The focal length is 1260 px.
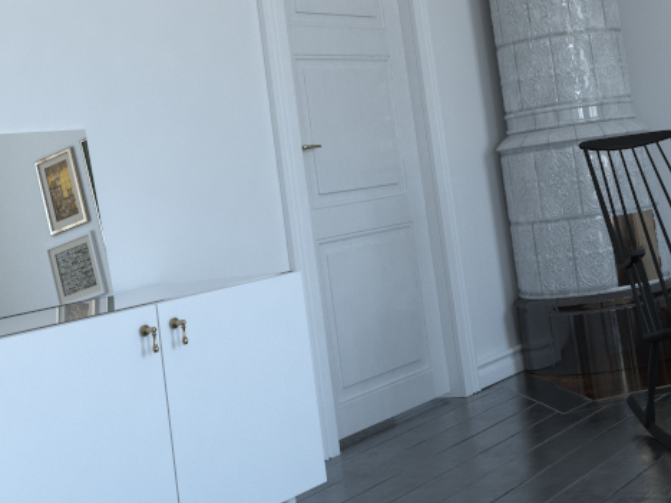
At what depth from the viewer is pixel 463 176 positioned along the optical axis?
5723mm

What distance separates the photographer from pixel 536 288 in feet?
18.8

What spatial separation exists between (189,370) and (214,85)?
132cm

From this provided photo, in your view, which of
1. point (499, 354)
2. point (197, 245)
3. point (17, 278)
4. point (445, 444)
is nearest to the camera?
point (17, 278)

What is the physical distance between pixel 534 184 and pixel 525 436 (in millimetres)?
1450

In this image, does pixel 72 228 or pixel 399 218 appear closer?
pixel 72 228

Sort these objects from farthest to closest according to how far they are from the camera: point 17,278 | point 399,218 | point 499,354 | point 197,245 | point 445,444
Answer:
point 499,354
point 399,218
point 445,444
point 197,245
point 17,278

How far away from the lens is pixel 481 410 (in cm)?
518

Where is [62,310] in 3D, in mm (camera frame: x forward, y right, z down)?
(6313, -1292, 263)

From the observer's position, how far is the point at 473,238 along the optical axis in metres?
5.75

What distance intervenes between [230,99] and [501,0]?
180 centimetres

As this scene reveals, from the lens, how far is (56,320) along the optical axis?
19.6 ft

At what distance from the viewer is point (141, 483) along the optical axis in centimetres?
326

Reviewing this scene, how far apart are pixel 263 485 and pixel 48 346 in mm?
843

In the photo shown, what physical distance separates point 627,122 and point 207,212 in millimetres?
2213

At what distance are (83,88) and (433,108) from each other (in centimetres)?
198

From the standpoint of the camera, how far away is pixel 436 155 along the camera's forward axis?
549cm

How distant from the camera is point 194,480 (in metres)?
3.41

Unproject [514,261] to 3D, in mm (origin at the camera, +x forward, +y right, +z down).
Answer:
(6031, 847, 50)

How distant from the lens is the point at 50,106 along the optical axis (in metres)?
3.83

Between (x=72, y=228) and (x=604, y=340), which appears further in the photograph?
(x=604, y=340)

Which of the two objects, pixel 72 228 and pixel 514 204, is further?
pixel 514 204

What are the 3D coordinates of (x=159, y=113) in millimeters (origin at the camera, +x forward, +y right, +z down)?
(4191, -573, -452)
